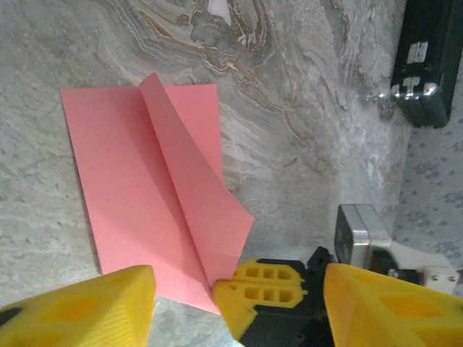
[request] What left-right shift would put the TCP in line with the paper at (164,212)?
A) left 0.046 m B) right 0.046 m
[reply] A
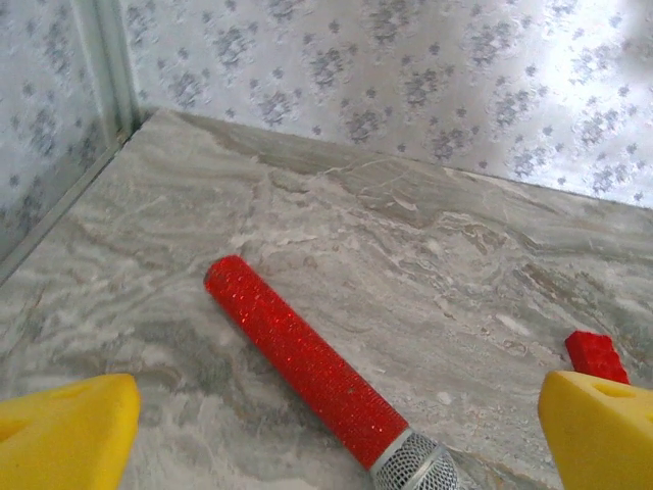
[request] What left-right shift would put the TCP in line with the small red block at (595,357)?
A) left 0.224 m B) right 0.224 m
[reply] B
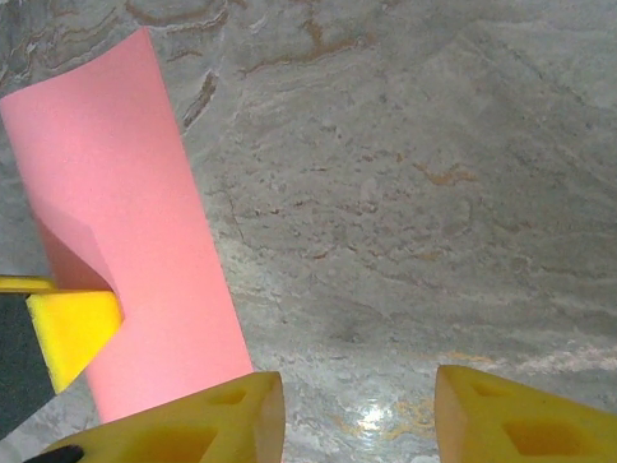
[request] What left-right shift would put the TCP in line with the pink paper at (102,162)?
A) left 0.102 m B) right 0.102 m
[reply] A
